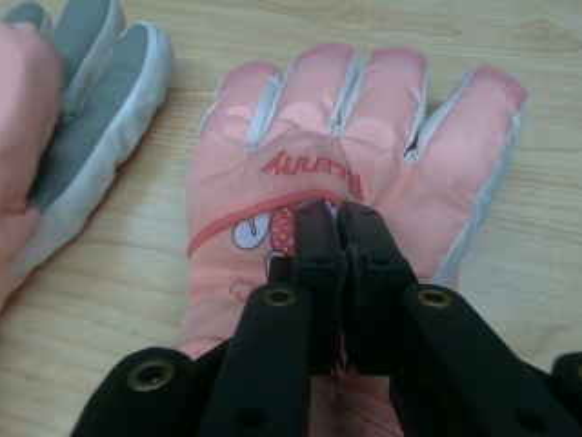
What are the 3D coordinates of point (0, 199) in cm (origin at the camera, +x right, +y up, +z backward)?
(-8.7, 0.6, -11.9)

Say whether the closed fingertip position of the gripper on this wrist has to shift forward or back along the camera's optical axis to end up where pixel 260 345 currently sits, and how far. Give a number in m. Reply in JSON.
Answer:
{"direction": "back", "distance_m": 0.052}

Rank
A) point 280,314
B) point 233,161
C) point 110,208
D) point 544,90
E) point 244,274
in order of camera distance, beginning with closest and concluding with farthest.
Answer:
point 280,314 → point 244,274 → point 233,161 → point 110,208 → point 544,90

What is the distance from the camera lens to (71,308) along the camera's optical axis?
5.67 inches

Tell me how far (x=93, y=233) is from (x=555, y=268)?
18.3 centimetres

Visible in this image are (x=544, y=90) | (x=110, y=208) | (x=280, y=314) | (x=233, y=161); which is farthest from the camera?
(x=544, y=90)

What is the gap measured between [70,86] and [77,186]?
0.140 feet

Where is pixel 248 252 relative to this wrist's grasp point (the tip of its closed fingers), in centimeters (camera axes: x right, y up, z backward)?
(-2.2, -0.4, -0.7)

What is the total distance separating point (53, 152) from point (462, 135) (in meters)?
0.147

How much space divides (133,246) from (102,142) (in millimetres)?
41

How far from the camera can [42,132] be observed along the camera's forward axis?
0.134 meters

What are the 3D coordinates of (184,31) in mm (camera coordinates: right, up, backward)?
(-57, 99, -210)

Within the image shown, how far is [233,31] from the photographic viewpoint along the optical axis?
0.690 feet

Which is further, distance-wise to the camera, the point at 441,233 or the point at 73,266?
the point at 73,266

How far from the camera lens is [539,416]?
46 mm

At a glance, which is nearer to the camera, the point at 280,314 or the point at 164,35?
the point at 280,314

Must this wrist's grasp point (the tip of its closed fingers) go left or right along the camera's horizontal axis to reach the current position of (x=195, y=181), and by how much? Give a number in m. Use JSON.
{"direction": "left", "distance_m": 0.043}

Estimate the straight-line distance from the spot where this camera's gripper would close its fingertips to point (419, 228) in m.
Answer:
0.033

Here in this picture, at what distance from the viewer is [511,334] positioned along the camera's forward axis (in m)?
0.142

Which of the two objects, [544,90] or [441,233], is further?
[544,90]

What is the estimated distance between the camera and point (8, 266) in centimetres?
12.5

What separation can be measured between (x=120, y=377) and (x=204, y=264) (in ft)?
0.223

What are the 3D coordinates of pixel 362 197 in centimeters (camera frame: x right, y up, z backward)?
(2.4, 0.7, -13.0)

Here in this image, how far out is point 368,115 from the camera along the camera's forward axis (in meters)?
0.143

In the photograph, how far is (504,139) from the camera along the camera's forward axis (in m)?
0.141

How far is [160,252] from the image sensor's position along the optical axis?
154 millimetres

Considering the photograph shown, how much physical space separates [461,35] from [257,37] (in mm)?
110
